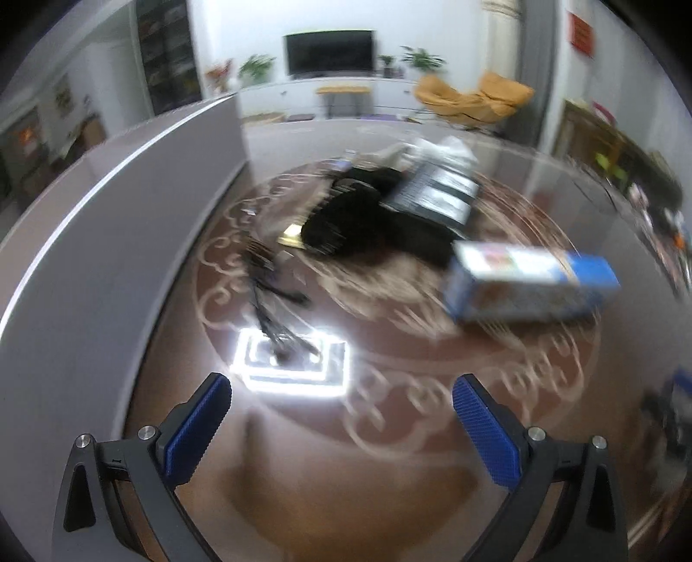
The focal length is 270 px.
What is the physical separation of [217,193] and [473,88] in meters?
2.949

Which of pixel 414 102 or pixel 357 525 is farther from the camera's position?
pixel 414 102

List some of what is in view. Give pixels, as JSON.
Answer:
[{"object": "grey panel", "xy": [100, 241]}]

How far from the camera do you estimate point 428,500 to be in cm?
9.2

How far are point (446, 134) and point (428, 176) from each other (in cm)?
29.3

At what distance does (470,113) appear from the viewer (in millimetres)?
1266

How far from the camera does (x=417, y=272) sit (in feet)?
0.577

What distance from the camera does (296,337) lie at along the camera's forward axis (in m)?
0.148

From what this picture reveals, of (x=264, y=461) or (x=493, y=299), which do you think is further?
(x=493, y=299)

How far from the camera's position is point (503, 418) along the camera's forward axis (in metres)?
0.070

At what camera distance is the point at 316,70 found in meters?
1.916

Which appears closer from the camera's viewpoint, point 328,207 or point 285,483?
point 285,483

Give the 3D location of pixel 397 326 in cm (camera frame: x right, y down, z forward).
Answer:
(3.3, 1.6, 15.1)

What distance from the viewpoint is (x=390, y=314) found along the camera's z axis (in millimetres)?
156

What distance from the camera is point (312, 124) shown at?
0.408 meters

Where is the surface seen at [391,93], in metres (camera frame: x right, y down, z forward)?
(0.498, -1.985, 1.965)

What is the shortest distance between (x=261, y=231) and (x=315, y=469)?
179 mm

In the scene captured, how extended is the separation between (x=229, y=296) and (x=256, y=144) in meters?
0.314
